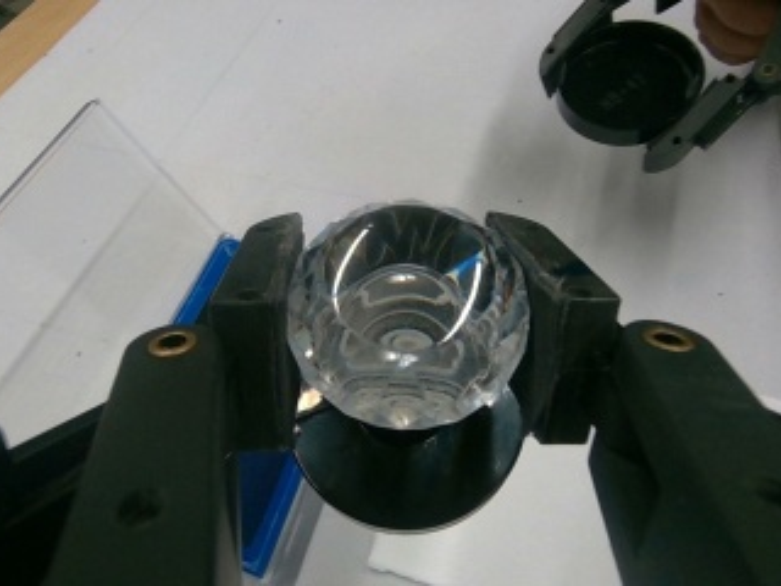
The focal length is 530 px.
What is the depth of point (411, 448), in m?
0.104
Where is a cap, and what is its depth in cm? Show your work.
Pixel: (626, 81)
Opposite edges: (578, 131), (677, 32)
Span in pixels = sqrt((677 - 578)**2 + (131 - 32)**2) = 140 px
Real span ~ 5.5 cm
Depth = focal length * real span / span in pixels = 530 * 5.5 / 140 = 20.8 cm
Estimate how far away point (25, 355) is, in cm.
25.5
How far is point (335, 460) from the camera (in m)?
0.104
